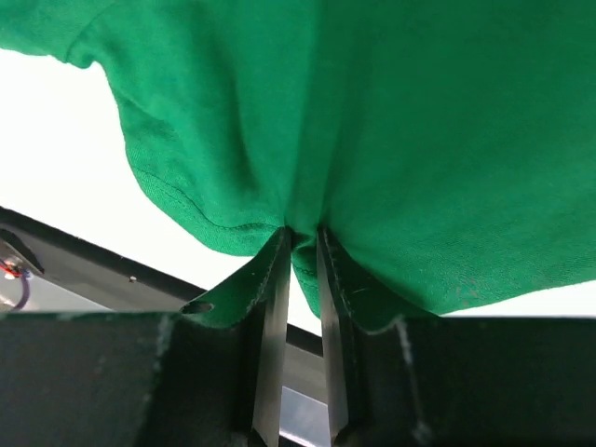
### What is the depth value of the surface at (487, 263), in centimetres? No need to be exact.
About 14 centimetres.

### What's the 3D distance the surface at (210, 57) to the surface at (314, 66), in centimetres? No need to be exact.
It's about 4 centimetres.

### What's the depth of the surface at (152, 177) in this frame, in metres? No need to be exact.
Roughly 0.17 metres from the viewpoint.

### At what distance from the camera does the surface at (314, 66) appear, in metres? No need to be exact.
The surface at (314, 66) sits about 0.12 metres away.

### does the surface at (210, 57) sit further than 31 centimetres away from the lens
Nope.

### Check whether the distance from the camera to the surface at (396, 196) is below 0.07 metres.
Nope.

